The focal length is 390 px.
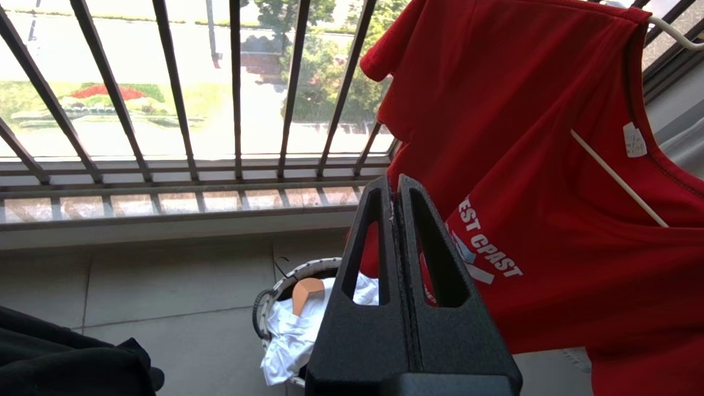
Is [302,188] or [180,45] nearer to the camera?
[180,45]

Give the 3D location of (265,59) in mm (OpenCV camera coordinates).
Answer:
(-206, -330, 949)

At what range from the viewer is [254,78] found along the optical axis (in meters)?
0.989

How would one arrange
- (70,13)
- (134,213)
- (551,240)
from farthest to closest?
(134,213)
(70,13)
(551,240)

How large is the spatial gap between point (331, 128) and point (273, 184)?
0.918 ft

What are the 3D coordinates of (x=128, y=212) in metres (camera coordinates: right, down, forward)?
(-0.637, 0.041, 1.129)

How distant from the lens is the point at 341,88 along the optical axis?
3.458 feet

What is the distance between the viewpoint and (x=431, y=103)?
46.2cm

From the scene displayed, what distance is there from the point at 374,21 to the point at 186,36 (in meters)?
0.414

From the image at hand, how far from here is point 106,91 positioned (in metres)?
0.944

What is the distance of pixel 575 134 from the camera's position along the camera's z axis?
38.5 cm

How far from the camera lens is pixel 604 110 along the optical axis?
0.371 m

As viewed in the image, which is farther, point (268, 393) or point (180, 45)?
point (268, 393)

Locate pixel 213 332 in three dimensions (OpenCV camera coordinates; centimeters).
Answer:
(-44.2, 43.0, 126.1)

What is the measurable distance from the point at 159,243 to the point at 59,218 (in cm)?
28.6

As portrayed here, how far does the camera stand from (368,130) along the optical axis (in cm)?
122.7

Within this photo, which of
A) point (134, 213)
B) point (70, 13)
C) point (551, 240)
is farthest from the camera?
point (134, 213)

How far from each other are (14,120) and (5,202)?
26.5 cm

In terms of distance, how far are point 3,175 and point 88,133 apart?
277 mm

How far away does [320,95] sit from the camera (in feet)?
3.512

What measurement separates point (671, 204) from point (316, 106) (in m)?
0.884

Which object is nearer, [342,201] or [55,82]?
[55,82]

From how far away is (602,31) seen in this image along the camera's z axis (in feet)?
1.140
